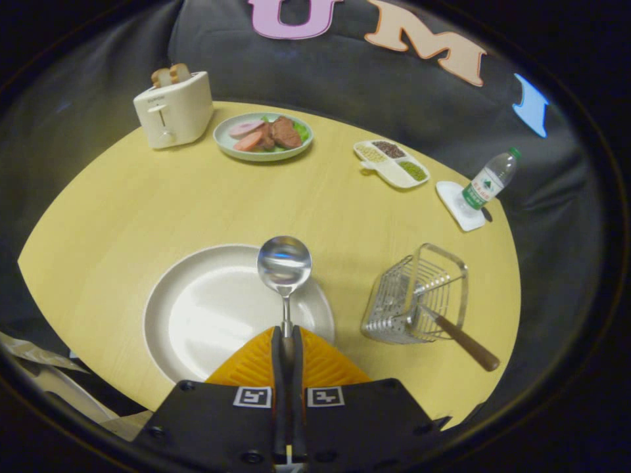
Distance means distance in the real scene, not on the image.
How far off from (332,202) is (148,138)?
0.416 meters

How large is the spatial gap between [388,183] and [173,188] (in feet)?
1.290

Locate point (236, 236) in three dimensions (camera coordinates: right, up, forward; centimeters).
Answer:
(-10.6, 0.0, 27.9)

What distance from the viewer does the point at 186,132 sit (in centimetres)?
33.2

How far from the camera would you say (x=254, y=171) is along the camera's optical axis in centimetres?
35.1

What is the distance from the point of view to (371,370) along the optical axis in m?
0.215

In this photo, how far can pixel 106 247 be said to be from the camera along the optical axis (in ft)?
0.729

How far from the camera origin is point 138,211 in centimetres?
26.7

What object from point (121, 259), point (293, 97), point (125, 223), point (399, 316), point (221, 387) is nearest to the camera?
point (221, 387)

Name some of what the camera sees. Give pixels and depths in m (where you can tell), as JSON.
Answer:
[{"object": "silver wire cutlery holder", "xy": [417, 295]}, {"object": "brown-handled utensil", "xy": [459, 338]}, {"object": "round white plate", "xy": [206, 309], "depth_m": 0.212}, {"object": "shiny metal spoon", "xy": [284, 266], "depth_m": 0.166}]

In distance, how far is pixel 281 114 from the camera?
1.404 ft

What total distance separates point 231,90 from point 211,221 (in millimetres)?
609

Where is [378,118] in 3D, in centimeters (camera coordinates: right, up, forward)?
(19.0, 38.3, 50.9)

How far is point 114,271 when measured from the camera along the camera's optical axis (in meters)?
0.209

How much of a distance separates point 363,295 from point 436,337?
11.9 cm

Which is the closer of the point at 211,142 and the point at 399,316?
the point at 399,316

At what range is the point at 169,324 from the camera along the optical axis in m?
0.186

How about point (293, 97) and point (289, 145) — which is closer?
point (289, 145)
